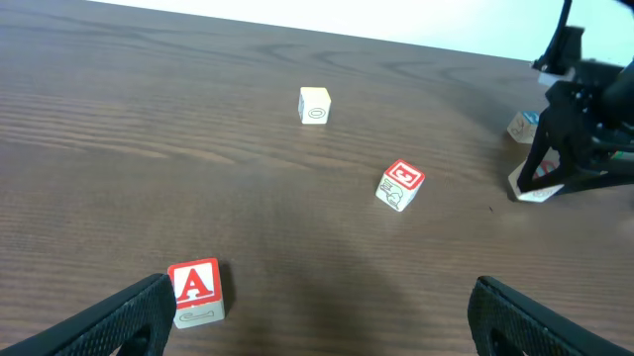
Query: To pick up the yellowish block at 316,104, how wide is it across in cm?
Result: Approx. 3.6 cm.
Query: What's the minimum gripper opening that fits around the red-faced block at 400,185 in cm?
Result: Approx. 3.3 cm.
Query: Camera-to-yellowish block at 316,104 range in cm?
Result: Approx. 35.6 cm.
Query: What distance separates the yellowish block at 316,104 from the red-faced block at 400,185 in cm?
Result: Approx. 13.7 cm.
